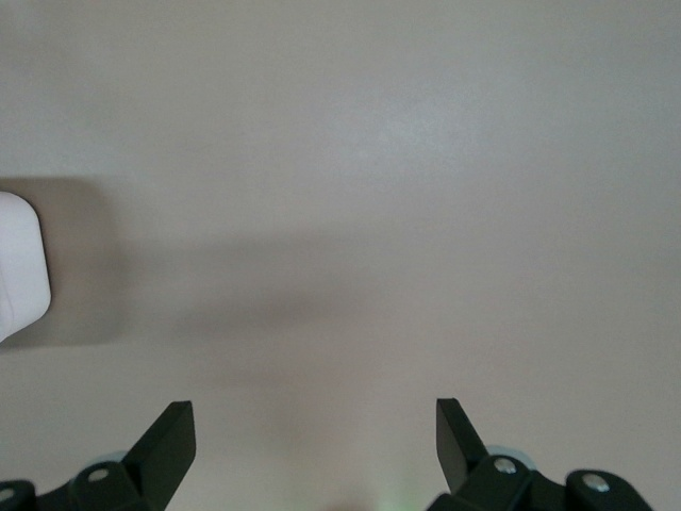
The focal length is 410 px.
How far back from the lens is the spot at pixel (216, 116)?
57cm
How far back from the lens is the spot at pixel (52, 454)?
67cm
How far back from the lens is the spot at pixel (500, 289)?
61cm
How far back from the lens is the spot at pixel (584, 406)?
65cm
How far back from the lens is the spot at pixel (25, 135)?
58cm
